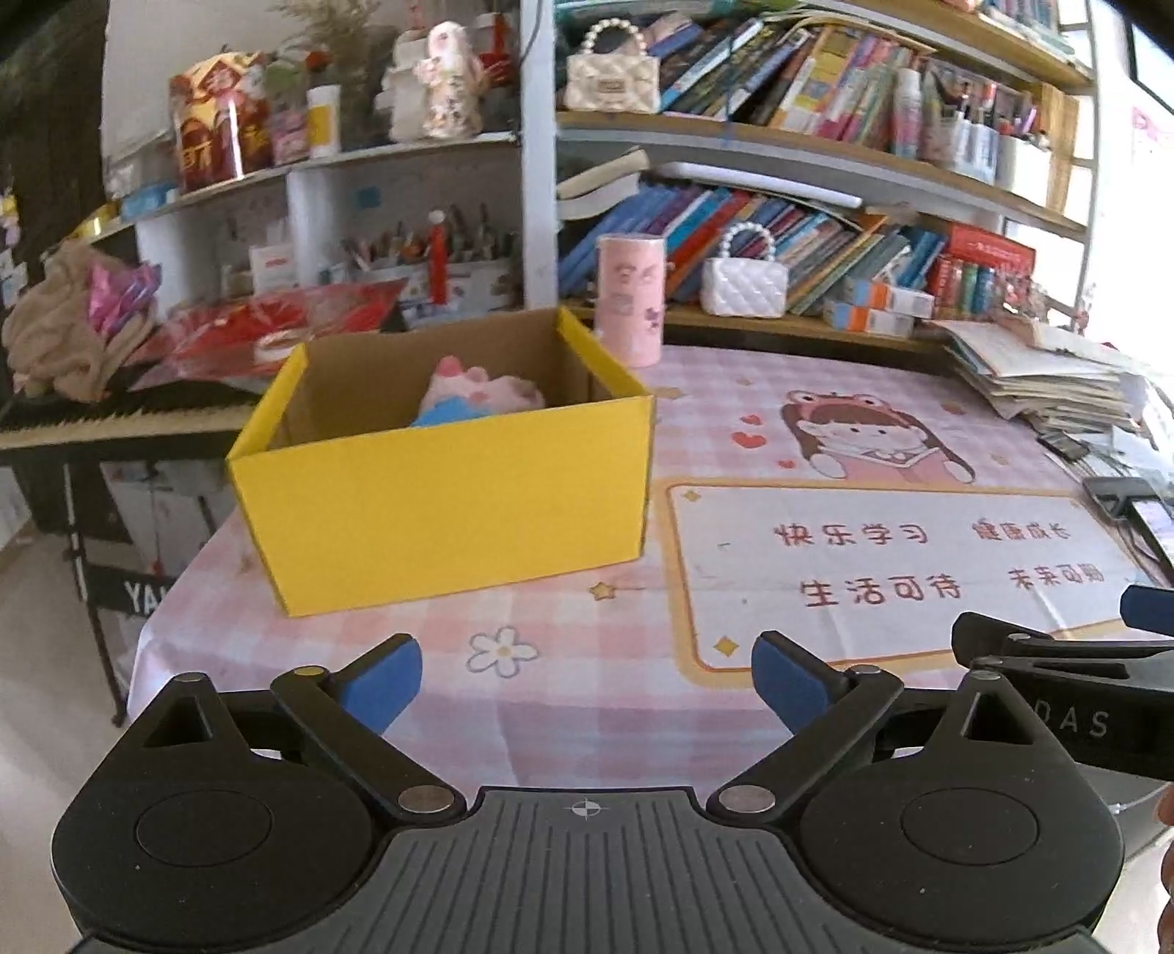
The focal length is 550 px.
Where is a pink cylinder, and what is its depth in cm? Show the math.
Position in the image: (629, 303)
Endpoints: (596, 300), (664, 302)
Span in the image = √((664 - 596)² + (302 - 300)²) = 68 px
Actual span ≈ 8.2 cm
Distance from the camera = focal length × actual span / span in the image = 550 × 8.2 / 68 = 66.3 cm
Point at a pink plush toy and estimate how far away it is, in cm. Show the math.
Position in the image: (499, 395)
Endpoints: (430, 384), (533, 384)
Span in the image = 533 - 430 = 103 px
Actual span ≈ 8.8 cm
Distance from the camera = focal length × actual span / span in the image = 550 × 8.8 / 103 = 47.0 cm
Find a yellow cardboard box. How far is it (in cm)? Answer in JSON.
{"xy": [365, 508], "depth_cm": 27.5}
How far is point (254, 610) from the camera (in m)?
0.316
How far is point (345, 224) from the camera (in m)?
0.870
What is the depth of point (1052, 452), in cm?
53.9
